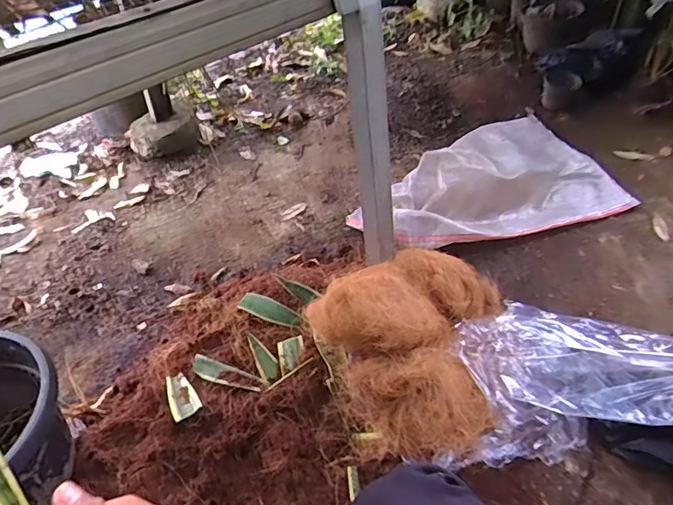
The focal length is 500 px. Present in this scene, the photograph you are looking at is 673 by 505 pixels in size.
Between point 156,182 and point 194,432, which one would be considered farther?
point 156,182

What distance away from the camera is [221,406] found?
941 millimetres

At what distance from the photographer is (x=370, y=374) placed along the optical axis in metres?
0.855

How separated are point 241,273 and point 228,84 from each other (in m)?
1.100

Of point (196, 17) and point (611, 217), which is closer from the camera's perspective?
point (196, 17)

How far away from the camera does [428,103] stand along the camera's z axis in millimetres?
1842

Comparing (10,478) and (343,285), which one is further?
(343,285)

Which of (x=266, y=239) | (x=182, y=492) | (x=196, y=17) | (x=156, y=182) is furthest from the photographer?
(x=156, y=182)

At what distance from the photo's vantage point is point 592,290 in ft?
3.829

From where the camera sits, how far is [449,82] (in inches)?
79.42

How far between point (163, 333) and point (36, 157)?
95.8 centimetres

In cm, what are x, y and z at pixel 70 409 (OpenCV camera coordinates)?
(-53.8, 31.6, 101.8)

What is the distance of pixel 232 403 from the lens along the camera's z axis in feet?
3.098

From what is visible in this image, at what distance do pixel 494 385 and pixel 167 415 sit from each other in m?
0.594

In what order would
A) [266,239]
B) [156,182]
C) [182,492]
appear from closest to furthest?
1. [182,492]
2. [266,239]
3. [156,182]

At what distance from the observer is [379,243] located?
1.042 metres

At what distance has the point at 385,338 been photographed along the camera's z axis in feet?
2.741

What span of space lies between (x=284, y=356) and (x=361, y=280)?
0.253 metres

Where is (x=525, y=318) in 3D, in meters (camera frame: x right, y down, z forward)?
(0.356, 0.125, 0.947)

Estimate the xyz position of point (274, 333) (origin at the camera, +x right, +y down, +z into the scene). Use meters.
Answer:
(-0.132, 0.171, 1.070)

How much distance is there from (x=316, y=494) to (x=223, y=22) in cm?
72.1

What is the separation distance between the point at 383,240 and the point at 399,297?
20.0 centimetres

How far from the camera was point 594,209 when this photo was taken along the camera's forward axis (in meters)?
1.410
